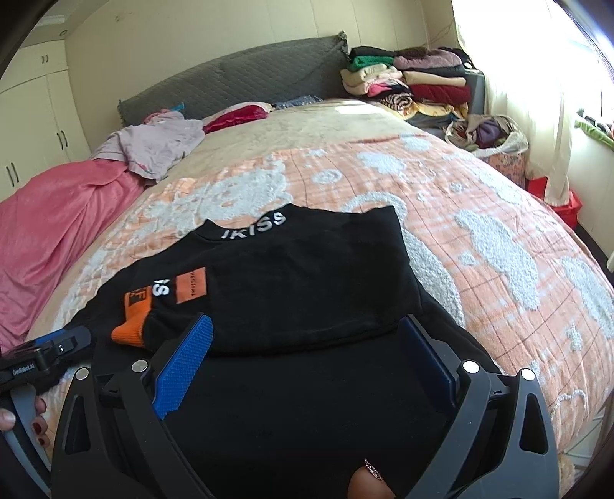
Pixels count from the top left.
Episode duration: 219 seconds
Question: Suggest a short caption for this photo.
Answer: Black top laid out on a bed

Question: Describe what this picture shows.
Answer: A black garment with white lettering and orange patches lies on a bed with a patterned cover, with gripper jaws in the foreground and piles of folded clothes and fabric around the room.

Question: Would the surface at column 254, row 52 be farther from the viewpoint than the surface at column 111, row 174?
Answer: Yes

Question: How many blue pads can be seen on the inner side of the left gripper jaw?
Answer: There is one blue pad.

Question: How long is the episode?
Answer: 219 seconds

